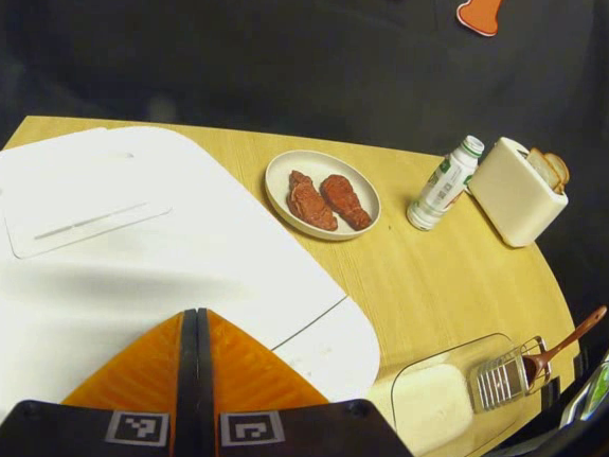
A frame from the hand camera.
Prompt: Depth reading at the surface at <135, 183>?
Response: roughly 0.210 m

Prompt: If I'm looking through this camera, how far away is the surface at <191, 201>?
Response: roughly 0.217 m

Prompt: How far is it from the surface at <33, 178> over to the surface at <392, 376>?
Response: roughly 0.461 m

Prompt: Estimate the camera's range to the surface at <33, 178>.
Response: roughly 0.177 m

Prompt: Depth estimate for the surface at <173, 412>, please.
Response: roughly 0.081 m

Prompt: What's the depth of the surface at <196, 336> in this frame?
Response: roughly 0.132 m

